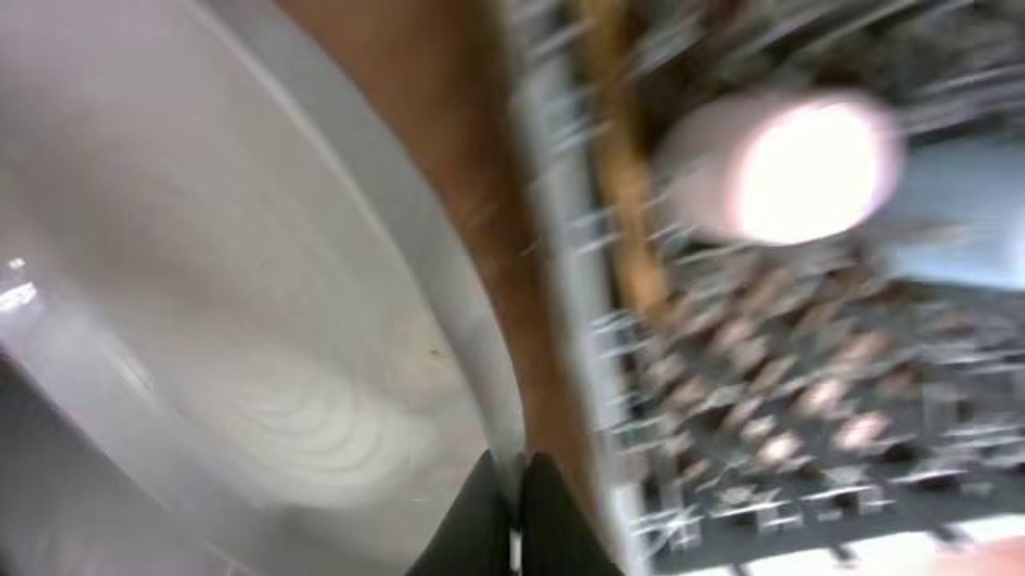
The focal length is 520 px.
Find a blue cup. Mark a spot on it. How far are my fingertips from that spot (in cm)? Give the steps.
Where the fingertips would meet: pixel (506, 478), depth ≈ 9.5 cm
Blue cup: pixel (961, 208), depth ≈ 24.0 cm
Forward = object depth - fingertip depth = 24.0 - 9.5 = 14.5 cm
Right of the fingertips ≈ 21.1 cm
Down from the fingertips ≈ -7.1 cm
Distance = √(forward² + right² + down²) = √(14.5² + 21.1² + (-7.1)²) = 26.6 cm
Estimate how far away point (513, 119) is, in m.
0.307
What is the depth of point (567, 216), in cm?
26.8
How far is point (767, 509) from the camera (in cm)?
34.1
